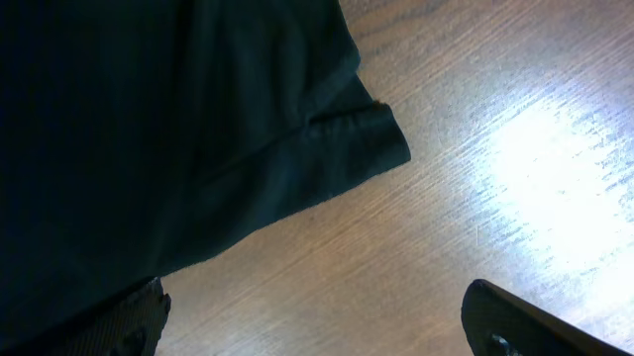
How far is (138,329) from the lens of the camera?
8.1 cm

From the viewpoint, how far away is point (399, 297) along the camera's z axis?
0.728 ft

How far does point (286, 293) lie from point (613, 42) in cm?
24.2

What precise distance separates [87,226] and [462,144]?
0.240 m

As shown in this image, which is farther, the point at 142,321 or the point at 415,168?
the point at 415,168

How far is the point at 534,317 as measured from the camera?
6.7 centimetres

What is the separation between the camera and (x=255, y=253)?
0.213 meters

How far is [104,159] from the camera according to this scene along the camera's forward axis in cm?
19.4

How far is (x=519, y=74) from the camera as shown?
0.178 meters

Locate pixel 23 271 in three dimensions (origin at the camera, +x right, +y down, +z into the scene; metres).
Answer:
(-0.196, 0.064, 0.215)

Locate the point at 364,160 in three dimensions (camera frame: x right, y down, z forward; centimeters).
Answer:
(2.9, -1.0, 18.9)

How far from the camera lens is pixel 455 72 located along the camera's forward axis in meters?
0.178

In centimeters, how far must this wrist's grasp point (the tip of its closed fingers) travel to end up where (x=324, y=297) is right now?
13.7

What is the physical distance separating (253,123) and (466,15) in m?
0.129

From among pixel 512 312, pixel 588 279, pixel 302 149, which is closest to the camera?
pixel 512 312

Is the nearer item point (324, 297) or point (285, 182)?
point (285, 182)

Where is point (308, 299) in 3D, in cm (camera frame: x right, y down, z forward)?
(-0.4, 8.5, 22.3)

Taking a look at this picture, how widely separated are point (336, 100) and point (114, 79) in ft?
0.414

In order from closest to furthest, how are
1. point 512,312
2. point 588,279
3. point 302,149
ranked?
1. point 512,312
2. point 302,149
3. point 588,279

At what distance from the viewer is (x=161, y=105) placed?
0.184 meters

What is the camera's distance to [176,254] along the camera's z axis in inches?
8.26

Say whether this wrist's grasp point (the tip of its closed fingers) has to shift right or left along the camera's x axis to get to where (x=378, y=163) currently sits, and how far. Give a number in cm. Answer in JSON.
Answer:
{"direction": "right", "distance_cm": 3.8}

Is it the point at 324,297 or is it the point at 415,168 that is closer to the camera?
the point at 415,168

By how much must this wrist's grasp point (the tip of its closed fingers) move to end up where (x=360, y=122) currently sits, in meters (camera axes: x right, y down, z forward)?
(0.026, -0.066, 0.089)

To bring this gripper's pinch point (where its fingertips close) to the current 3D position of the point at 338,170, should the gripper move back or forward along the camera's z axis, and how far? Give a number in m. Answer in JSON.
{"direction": "forward", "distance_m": 0.096}

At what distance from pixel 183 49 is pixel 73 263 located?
16.0 centimetres

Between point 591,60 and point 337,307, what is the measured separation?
0.213 meters
